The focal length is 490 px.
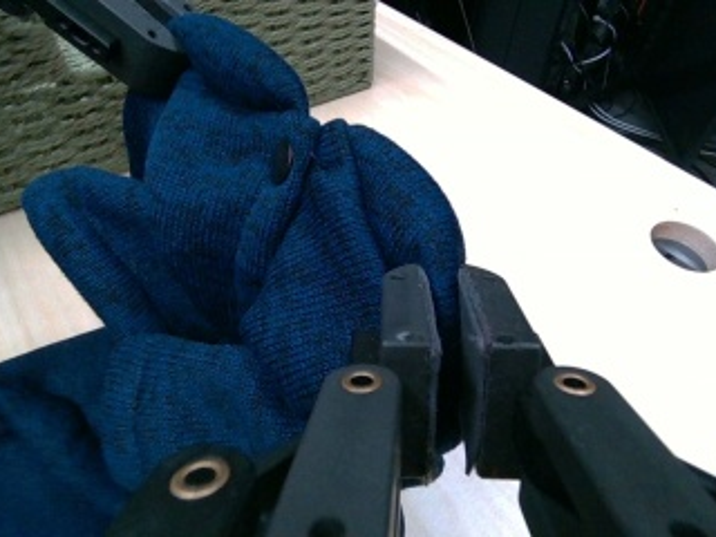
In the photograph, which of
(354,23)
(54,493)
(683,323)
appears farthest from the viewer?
(354,23)

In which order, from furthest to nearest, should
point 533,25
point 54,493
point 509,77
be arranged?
point 533,25 → point 509,77 → point 54,493

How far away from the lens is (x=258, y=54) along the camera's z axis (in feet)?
0.46

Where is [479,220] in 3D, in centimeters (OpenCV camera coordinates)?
(8.4, -3.3, 32.8)

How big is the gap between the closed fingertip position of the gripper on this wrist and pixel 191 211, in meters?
0.06

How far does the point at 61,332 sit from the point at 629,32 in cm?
204.4

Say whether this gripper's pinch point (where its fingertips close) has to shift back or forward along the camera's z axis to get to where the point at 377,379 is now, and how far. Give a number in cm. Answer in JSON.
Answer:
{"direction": "back", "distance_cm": 4.4}

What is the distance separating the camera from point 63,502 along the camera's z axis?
20.4 cm

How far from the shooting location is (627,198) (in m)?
0.35

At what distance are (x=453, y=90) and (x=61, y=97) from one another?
0.30 metres

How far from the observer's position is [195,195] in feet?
0.40

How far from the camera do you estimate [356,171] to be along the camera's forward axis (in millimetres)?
117

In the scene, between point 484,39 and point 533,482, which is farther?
point 484,39

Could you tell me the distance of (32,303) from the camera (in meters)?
0.28

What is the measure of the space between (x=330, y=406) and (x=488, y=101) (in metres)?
0.41

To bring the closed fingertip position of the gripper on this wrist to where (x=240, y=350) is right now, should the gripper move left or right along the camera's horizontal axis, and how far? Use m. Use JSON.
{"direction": "left", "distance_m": 0.043}

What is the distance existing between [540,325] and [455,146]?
6.61 inches

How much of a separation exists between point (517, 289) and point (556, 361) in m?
0.05

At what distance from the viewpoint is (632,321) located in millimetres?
280

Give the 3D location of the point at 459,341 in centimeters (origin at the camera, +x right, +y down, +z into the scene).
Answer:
(2.0, 1.4, 9.3)

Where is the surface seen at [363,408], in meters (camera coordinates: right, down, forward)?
(0.001, 0.018, 0.062)

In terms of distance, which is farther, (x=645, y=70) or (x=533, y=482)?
(x=645, y=70)

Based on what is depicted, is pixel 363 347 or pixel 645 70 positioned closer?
pixel 363 347

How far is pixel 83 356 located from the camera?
244mm

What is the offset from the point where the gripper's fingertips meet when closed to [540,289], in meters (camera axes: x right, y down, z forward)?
(0.096, 0.007, 0.182)

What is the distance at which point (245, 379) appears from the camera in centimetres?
10.5

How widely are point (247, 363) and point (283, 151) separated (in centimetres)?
5.1
